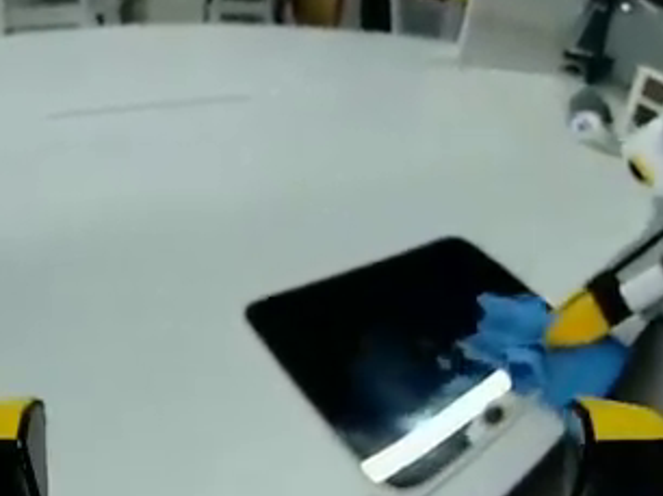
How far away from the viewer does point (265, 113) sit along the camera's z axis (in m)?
0.615

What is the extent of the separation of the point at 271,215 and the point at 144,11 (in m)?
3.046

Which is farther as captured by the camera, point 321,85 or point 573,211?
point 321,85

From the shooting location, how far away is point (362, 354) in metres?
0.288

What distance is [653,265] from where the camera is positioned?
0.236 meters

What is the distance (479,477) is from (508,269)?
8.69 inches

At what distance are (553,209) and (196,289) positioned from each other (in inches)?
17.72

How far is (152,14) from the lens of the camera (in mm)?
2731

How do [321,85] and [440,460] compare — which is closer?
[440,460]

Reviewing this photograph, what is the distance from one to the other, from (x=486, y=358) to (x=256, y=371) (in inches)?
6.12

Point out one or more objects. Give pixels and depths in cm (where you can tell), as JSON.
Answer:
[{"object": "cloth", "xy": [529, 345], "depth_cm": 29.5}, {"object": "dark rectangular mirror", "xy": [388, 345]}, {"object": "white round table", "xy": [118, 215], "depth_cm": 35.8}]

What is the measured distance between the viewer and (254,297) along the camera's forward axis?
315 millimetres

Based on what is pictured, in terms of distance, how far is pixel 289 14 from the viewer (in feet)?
10.965

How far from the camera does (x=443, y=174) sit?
556 millimetres

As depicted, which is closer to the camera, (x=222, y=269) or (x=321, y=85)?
(x=222, y=269)

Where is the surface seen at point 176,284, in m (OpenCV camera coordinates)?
(-0.107, 0.027, 0.308)

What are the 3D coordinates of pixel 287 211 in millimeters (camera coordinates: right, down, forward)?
(-40, -33, 415)

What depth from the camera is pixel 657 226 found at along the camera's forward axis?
0.266 metres
